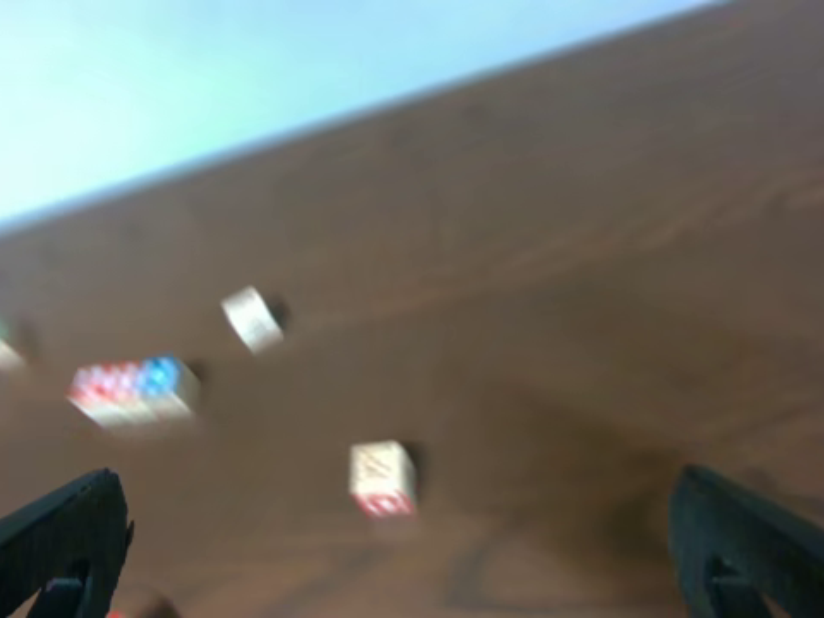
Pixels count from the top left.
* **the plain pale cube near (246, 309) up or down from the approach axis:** Down
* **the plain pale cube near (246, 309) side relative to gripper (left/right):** Left
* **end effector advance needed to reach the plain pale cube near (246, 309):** 0.34 metres
